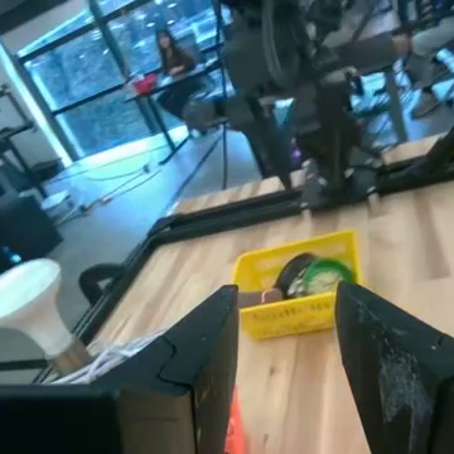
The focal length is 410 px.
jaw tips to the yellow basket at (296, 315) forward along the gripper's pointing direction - 28.0 cm
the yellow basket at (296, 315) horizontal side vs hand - right
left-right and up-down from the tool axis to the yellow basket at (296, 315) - right: 3.4 cm / down: 17.6 cm
